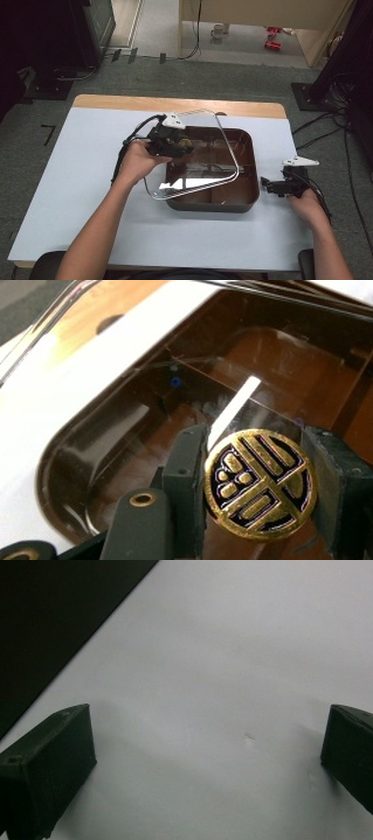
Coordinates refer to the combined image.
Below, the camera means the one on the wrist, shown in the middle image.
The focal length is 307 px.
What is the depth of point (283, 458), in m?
0.086
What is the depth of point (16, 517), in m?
0.210
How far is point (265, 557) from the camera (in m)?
0.201
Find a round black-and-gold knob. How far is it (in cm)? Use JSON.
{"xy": [259, 484], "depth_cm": 8.3}
